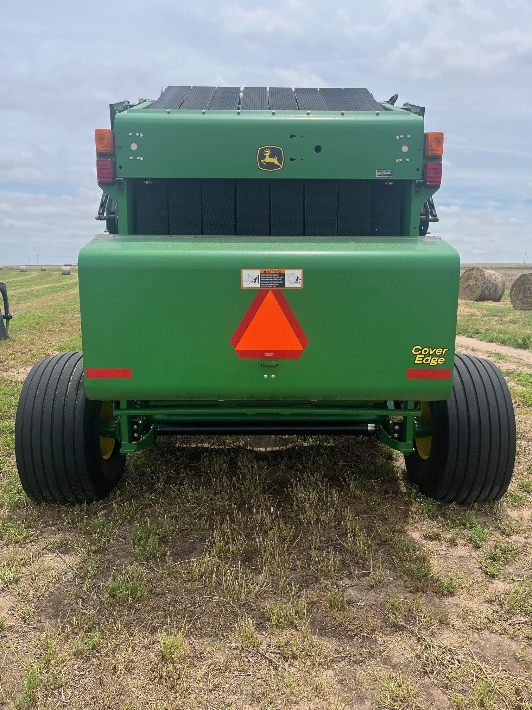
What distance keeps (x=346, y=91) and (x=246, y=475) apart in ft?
10.3

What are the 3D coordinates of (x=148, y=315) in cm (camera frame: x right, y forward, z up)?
(-58, 264, 19)

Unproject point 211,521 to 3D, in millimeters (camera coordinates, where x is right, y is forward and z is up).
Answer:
(-333, 3293, -1021)

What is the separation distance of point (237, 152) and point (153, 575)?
7.88 ft

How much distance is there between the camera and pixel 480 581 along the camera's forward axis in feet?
8.91

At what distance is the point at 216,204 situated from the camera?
343 centimetres

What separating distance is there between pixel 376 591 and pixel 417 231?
6.98 ft

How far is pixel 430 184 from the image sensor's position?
324 cm

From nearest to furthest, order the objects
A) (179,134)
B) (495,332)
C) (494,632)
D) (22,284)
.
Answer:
(494,632) → (179,134) → (495,332) → (22,284)

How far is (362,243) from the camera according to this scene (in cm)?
279

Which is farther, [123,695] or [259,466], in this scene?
[259,466]

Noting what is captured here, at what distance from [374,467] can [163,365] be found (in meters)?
2.13

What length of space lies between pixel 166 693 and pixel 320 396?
4.73ft

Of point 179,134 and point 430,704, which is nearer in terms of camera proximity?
point 430,704

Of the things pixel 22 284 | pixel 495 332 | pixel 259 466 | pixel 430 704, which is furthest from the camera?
pixel 22 284

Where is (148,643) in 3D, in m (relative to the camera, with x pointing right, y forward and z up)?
(-0.49, 2.26, -1.21)

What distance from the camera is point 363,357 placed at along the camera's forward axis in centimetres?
269

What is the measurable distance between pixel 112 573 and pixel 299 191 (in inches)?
97.0

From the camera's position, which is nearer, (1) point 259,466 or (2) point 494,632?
(2) point 494,632

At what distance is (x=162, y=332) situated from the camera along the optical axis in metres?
2.65

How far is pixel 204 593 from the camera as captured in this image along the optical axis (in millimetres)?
2594

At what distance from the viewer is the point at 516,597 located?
2545mm

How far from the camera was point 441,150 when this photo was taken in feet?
10.4
